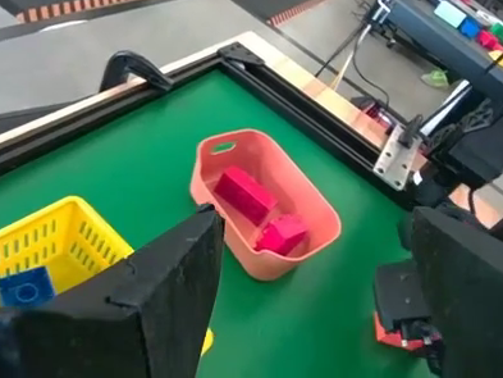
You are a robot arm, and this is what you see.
Prompt: Measuring the gap starting at the gripper and ending at the small blue block at (26, 290), which direction would the ruler point, from the camera's view, left or right?
Response: left

Prompt: If you swept your eyes down from the top edge of the picture, which of the small red block at (284, 232) or the small blue block at (26, 290) would you come to first?
Response: the small red block

Prompt: Does the small blue block at (26, 290) sit sideways between the small red block at (284, 232) and the image's left edge?
Response: yes

